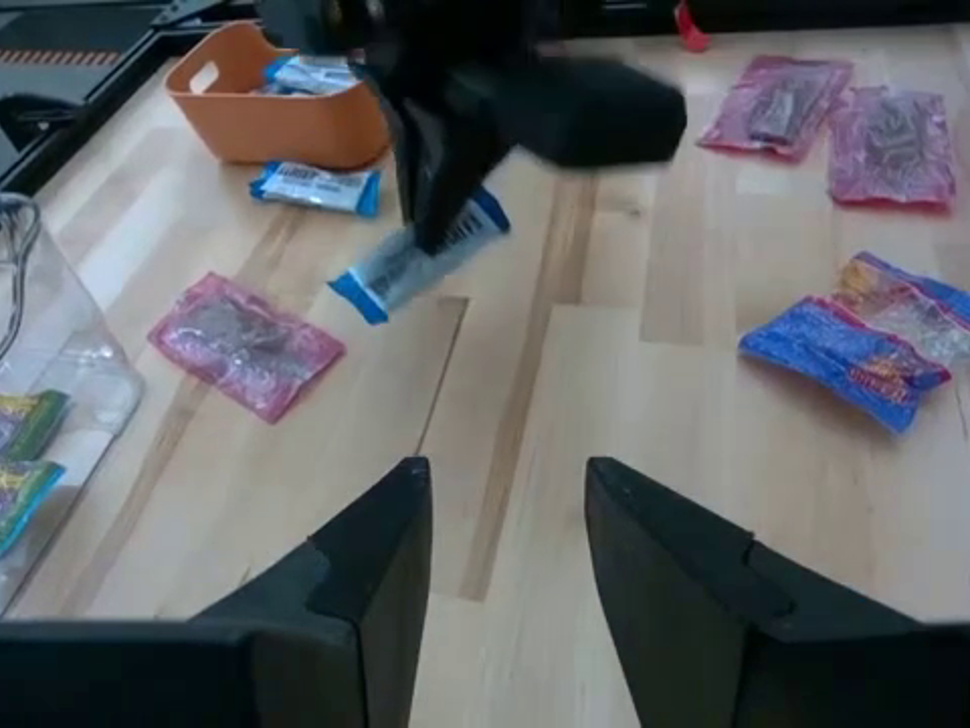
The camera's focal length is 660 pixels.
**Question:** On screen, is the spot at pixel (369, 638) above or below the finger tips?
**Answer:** below

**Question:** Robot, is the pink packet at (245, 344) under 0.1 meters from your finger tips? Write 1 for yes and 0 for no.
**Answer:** 0

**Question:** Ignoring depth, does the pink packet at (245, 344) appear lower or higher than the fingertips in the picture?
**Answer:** higher

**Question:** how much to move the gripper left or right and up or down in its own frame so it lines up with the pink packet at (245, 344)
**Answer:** left 0.121 meters, then down 0.052 meters

